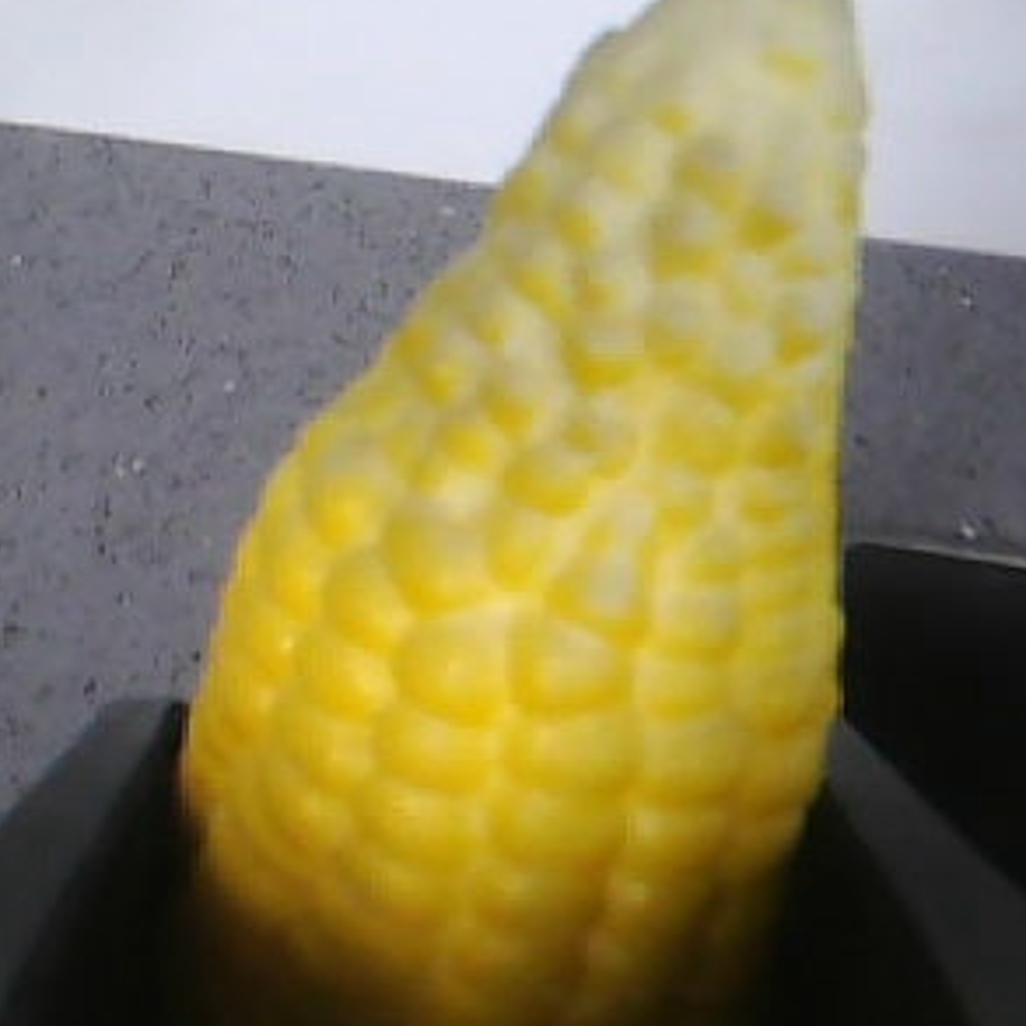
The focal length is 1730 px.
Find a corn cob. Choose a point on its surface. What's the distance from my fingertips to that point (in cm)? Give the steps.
Where the fingertips would meet: at (476, 831), depth ~ 12.0 cm
Corn cob: at (513, 716), depth ~ 9.2 cm
Forward = object depth - fingertip depth = 9.2 - 12.0 = -2.8 cm
Right of the fingertips ~ 0.2 cm
Down from the fingertips ~ -1.3 cm
Distance = sqrt(forward**2 + right**2 + down**2) = sqrt((-2.8)**2 + 0.2**2 + (-1.3)**2) = 3.1 cm
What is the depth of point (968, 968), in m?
0.083
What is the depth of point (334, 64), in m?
0.532
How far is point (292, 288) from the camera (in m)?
0.523
